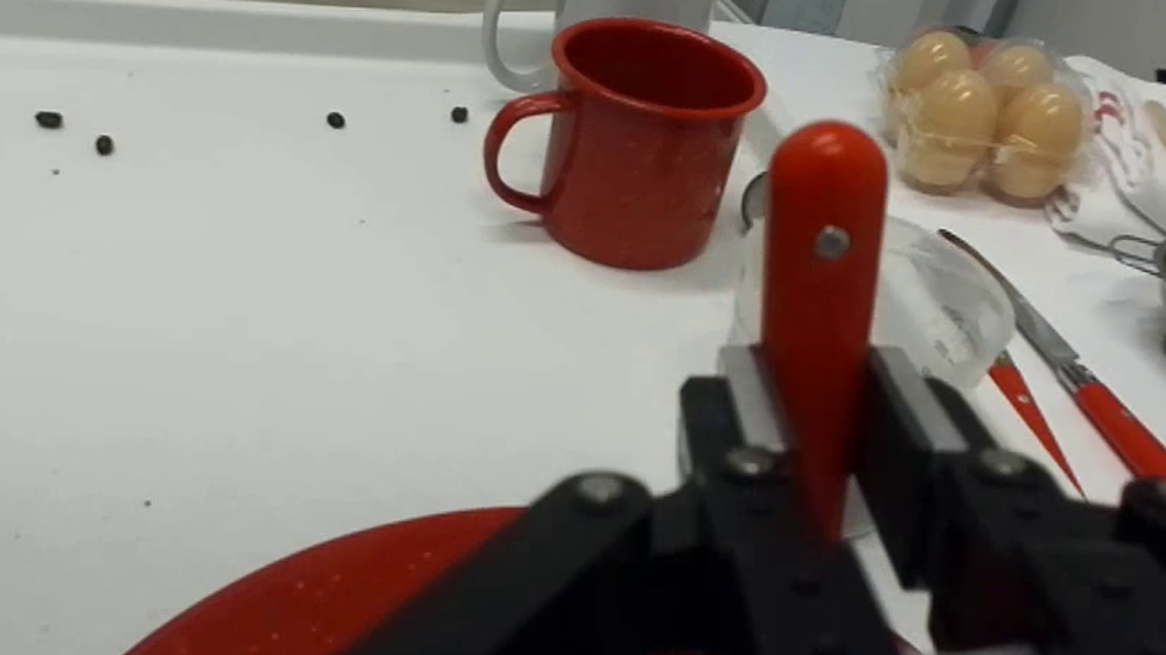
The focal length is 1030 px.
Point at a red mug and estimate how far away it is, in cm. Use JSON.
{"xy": [609, 156], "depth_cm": 40.5}
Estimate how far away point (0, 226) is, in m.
0.393
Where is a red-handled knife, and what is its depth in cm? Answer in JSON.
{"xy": [1071, 370], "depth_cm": 42.2}
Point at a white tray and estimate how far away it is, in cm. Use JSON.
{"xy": [242, 349], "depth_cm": 36.0}
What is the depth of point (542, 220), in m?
0.453
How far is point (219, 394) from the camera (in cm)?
34.2
